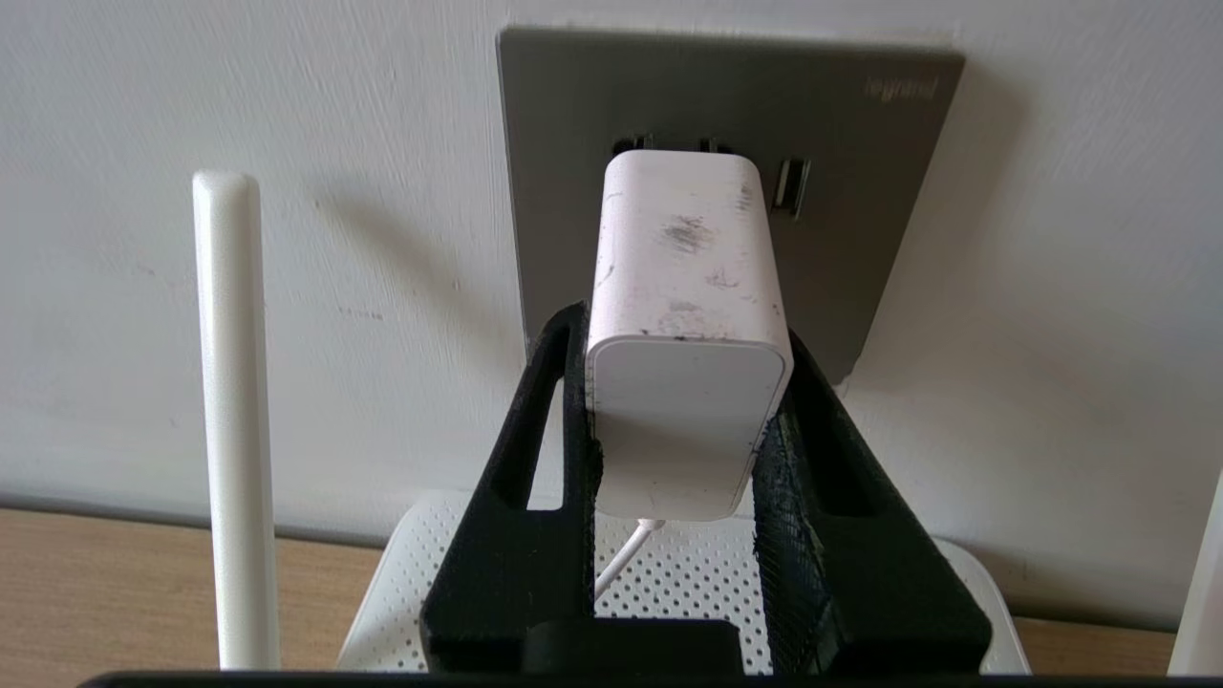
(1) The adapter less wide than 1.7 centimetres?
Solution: no
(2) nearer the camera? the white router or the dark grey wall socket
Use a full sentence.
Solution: Between the white router and the dark grey wall socket, the one that comes first in depth is the dark grey wall socket.
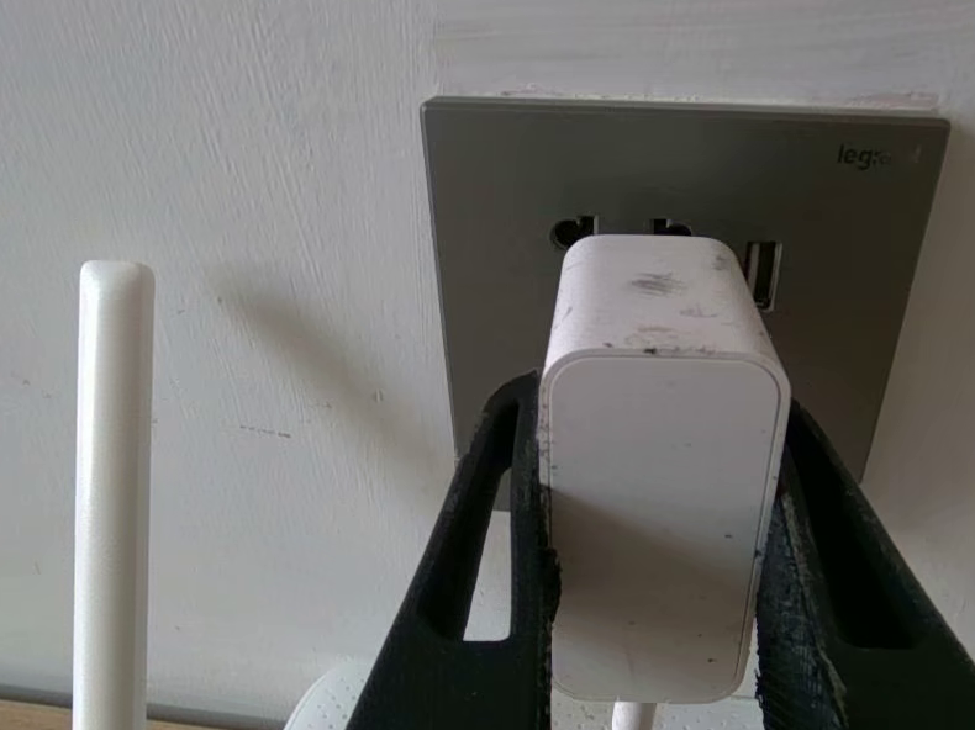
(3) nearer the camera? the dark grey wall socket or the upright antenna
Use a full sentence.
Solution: Between the dark grey wall socket and the upright antenna, the one that comes first in depth is the dark grey wall socket.
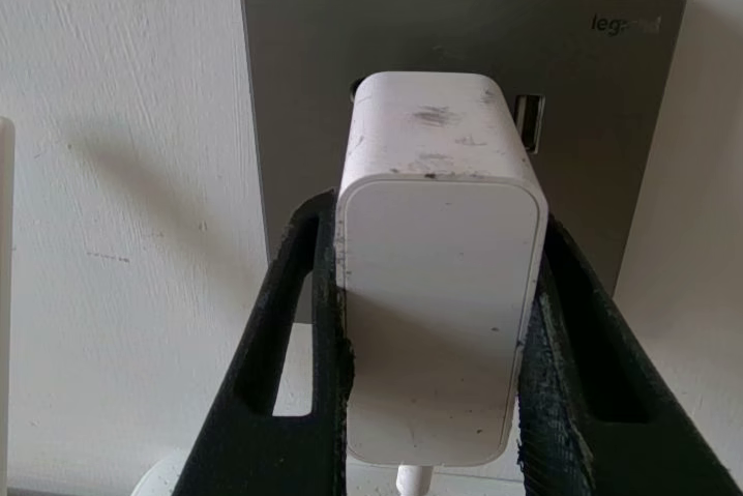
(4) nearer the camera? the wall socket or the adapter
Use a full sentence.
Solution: Between the wall socket and the adapter, the one that comes first in depth is the adapter.
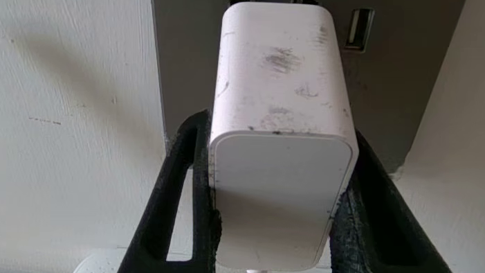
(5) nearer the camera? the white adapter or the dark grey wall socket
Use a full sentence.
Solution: Between the white adapter and the dark grey wall socket, the one that comes first in depth is the white adapter.
